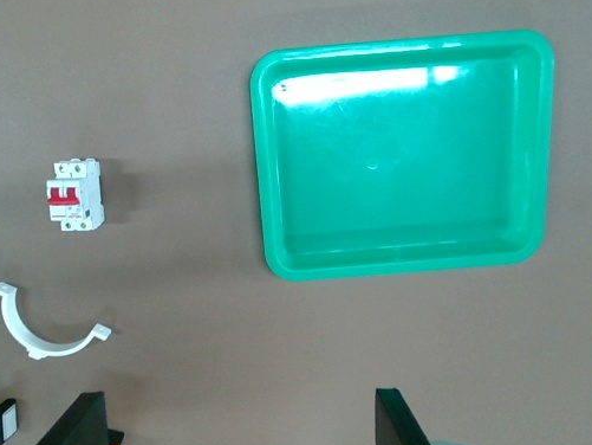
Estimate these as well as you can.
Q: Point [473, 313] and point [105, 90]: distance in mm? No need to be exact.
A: 534 mm
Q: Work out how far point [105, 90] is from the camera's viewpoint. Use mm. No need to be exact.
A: 518 mm
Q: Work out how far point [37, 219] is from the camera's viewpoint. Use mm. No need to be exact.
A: 547 mm
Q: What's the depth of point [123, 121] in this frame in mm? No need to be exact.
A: 527 mm
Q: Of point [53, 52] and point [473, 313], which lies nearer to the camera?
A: Point [53, 52]
